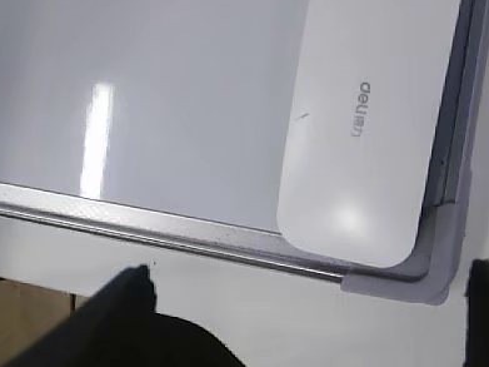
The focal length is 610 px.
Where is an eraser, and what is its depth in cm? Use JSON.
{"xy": [370, 103], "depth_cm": 25.3}
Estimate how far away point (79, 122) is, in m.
0.321
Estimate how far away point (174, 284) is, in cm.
32.7
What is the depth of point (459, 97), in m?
0.273
